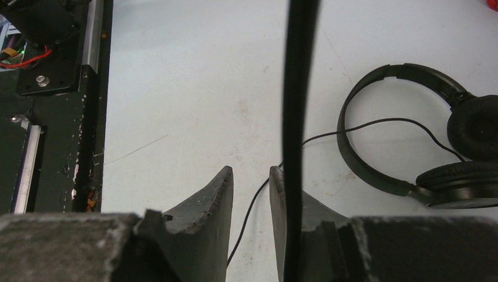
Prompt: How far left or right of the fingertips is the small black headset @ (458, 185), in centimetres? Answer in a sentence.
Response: The off-center distance of the small black headset @ (458, 185) from the gripper centerline is 17.8 cm right.

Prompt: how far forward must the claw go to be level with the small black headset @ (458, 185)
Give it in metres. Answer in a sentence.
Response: The gripper's remaining advance to be level with the small black headset @ (458, 185) is 0.025 m.

